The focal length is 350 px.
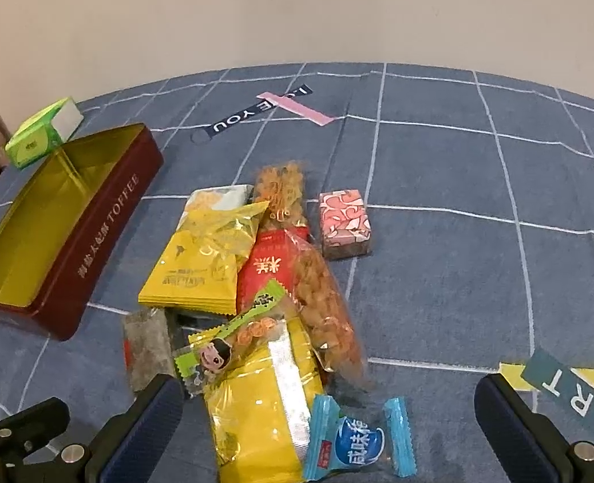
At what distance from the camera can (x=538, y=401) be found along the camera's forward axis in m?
0.154

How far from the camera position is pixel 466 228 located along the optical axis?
0.802 ft

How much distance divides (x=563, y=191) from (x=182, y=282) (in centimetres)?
32.3

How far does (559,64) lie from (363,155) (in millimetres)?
345

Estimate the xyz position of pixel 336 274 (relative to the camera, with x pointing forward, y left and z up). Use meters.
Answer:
(0.238, -0.027, -0.022)

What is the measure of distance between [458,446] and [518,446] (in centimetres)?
11.3

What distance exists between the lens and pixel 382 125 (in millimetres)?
344

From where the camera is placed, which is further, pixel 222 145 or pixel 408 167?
pixel 222 145

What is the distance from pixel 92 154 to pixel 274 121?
0.243m

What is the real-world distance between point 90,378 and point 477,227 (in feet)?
1.037

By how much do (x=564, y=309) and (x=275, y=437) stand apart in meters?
0.203

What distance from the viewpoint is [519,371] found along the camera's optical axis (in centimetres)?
17.0

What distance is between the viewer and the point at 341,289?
231mm

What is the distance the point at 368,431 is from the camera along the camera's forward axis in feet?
0.479

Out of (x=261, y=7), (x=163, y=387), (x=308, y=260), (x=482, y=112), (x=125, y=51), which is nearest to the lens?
(x=163, y=387)

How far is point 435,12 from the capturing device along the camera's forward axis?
371mm

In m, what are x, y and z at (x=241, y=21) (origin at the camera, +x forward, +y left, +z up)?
(0.458, 0.091, 0.334)

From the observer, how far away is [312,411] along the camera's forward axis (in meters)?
0.165

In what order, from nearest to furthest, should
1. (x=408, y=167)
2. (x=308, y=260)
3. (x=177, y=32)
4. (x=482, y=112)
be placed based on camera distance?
(x=308, y=260) < (x=408, y=167) < (x=482, y=112) < (x=177, y=32)

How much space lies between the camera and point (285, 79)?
45.5cm

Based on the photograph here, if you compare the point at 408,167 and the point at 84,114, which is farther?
the point at 84,114

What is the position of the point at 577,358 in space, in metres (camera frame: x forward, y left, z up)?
(0.163, -0.178, -0.071)

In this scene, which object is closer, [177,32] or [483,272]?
[483,272]
